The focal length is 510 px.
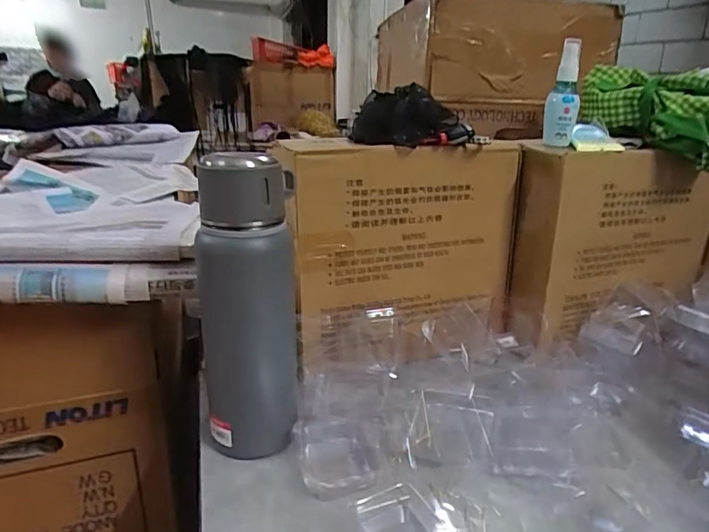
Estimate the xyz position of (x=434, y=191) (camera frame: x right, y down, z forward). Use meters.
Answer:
(0.094, -0.087, 0.592)

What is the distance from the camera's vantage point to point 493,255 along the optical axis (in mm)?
642

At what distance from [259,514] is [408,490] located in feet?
0.412

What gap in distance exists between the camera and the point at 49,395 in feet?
2.026

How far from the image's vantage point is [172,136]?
5.503 ft

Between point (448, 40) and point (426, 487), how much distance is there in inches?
25.58

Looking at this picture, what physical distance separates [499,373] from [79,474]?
516 mm

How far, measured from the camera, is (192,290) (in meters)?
0.536

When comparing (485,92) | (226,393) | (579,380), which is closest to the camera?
(226,393)

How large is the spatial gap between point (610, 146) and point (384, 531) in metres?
0.483

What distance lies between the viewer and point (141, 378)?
0.646 m

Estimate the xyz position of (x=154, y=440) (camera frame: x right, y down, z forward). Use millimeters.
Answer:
(-248, 218, 666)

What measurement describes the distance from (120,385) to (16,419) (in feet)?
0.348

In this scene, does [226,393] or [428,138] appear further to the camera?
[428,138]

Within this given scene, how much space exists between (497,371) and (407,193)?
226mm

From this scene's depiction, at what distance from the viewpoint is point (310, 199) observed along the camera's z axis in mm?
542

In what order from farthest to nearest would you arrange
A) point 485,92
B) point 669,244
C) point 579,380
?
point 485,92 → point 669,244 → point 579,380

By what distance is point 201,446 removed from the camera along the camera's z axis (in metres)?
0.506

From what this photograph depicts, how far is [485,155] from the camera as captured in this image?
0.602m

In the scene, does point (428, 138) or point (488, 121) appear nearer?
point (428, 138)

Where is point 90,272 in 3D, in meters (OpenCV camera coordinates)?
(-0.247, 0.006, 0.509)

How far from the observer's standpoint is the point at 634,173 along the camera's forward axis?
0.600m

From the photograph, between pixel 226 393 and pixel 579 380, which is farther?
pixel 579 380
